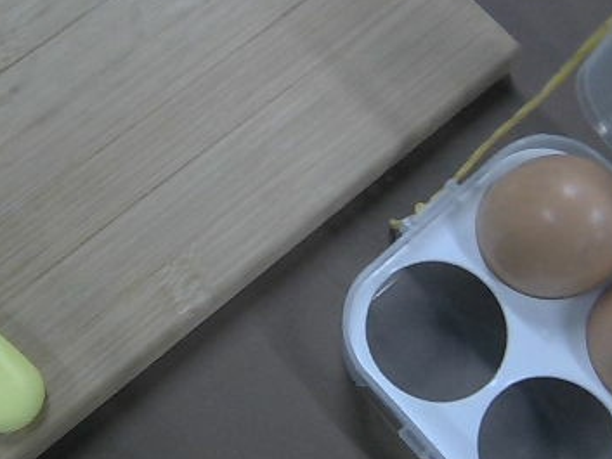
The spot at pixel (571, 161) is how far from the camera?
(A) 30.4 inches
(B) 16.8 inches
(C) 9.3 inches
(C) 9.3 inches
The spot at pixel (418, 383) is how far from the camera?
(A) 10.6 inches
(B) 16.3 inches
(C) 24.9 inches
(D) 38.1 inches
(A) 10.6 inches
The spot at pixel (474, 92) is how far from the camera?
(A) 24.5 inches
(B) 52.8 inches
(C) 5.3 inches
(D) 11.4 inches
(D) 11.4 inches
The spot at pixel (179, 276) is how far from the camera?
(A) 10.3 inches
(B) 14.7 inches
(A) 10.3 inches
